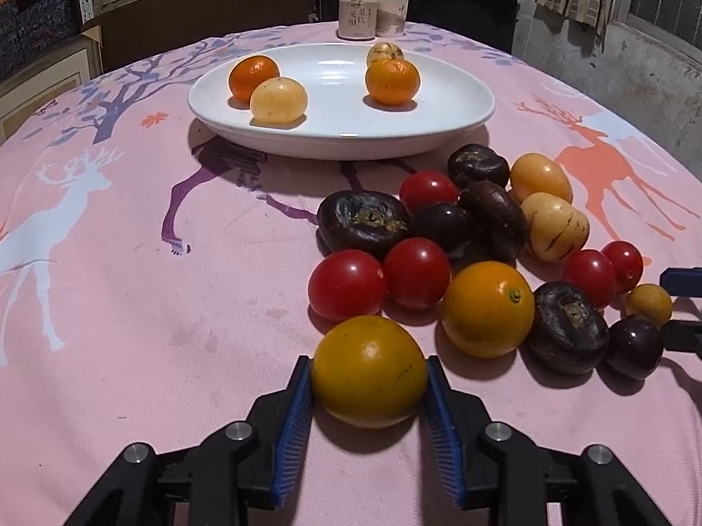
### With one ping from a sonar on the camera, would it pick up the echo off the orange at (486, 307) before the one off the paper cup?
yes

### As the camera sees it, on which side, right or left, is the yellow-orange fruit at (370, 370) free to be touched without a sideways swipe also catching the orange at (486, 307)?
left

### Should a planner that only sees the left half of the picture be able to grasp the orange at (486, 307)?
no

### Which fits the blank to make this true, closer to or farther from: 'the orange at (486, 307) is ___ the camera than the paper cup'?
closer to

